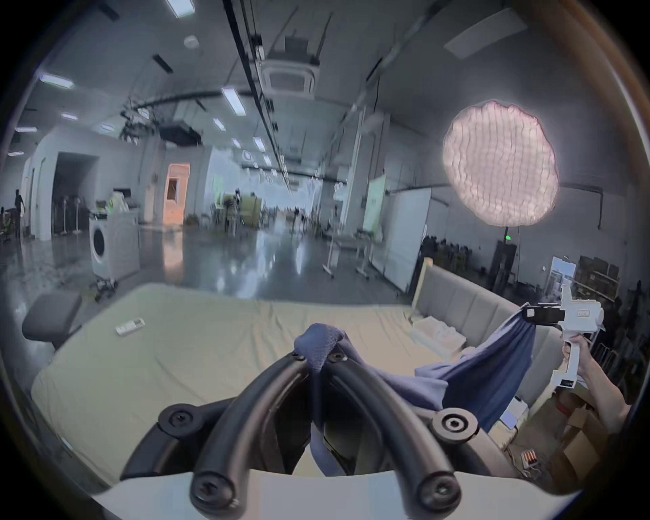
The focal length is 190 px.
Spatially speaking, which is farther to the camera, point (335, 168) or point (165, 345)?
point (335, 168)

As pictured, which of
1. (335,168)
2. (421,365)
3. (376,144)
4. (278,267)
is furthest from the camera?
(335,168)

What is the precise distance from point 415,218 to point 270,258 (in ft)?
9.436

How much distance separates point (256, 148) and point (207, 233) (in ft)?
12.166

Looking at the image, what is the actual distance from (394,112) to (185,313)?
7430mm

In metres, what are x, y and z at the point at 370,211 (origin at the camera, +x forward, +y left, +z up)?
(4.460, -1.086, 1.186)

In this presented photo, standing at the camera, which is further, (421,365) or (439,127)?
(439,127)

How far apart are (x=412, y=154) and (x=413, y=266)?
226.77 inches

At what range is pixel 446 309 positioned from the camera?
41.05 inches

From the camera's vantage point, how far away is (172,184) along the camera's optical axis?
5213 millimetres

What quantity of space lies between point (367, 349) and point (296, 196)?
696.3cm

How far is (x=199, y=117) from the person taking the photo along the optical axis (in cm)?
460.8

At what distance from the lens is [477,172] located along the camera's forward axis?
907mm

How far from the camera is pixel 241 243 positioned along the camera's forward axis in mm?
4738

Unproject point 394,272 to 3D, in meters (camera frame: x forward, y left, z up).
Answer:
(3.521, -1.327, -0.219)

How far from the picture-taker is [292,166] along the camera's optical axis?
7.021 metres

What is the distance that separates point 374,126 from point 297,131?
12.305 ft

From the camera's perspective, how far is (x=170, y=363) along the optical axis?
468 mm

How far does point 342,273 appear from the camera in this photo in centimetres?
372.7

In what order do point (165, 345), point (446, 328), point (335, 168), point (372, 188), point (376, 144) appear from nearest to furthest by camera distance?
1. point (165, 345)
2. point (446, 328)
3. point (372, 188)
4. point (376, 144)
5. point (335, 168)

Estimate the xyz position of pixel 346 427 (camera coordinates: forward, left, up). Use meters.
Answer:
(0.067, -0.010, -0.078)

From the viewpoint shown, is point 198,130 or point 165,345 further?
point 198,130

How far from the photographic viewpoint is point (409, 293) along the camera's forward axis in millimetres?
3079
